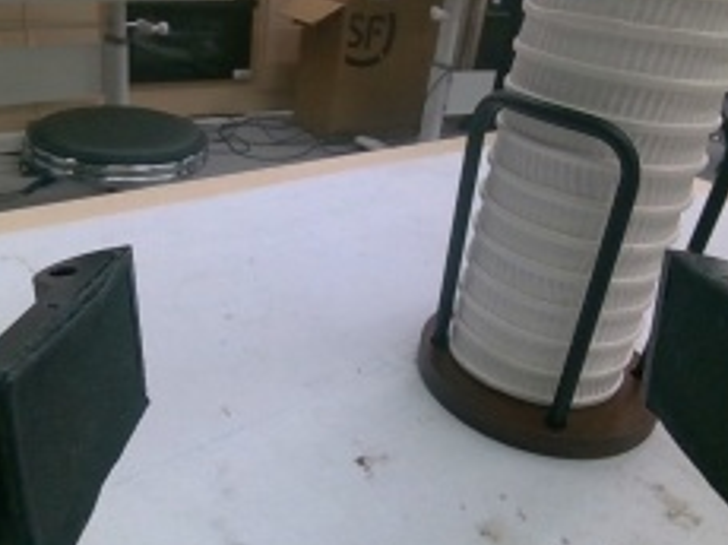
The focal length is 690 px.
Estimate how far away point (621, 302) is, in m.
0.258
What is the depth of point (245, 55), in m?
2.842
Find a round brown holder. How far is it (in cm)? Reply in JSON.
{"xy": [609, 429], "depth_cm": 27.1}
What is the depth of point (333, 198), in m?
0.486
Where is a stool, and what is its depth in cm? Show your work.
Position in the image: (112, 147)
Edge pixels: (26, 145), (207, 145)
Size in the image = 207 - 26 = 181 px
Physical size ~ 30.2 cm
Distance = focal length * physical size / size in the image = 690 * 30.2 / 181 = 115.1 cm
